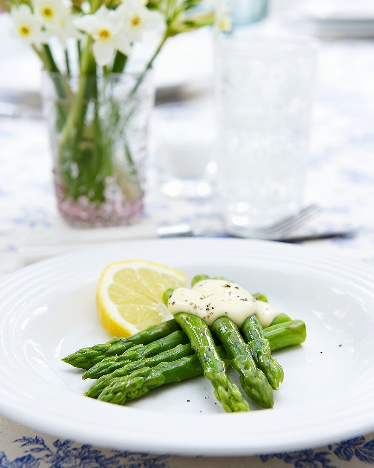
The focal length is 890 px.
how big is the drinking glass seen at (x=263, y=126) lengthwise
1. 16 cm 2. 35 cm 3. 77 cm 4. 168 cm
Answer: 1.
Identify whichever of the lemon wedge and the bundle of asparagus lies farther from the camera.
1. the lemon wedge 2. the bundle of asparagus
Answer: 1.
how wide the drinking glass seen at (x=263, y=126) is?
1. 7 cm 2. 5 cm
Answer: 1.
To pick up the lemon wedge, how wide is it across?
1. 5 cm 2. 7 cm 3. 10 cm
Answer: 1.
What's the real length of the green asparagus spear seen at (x=185, y=350), longest dimension?
1. 22 cm 2. 14 cm
Answer: 2.
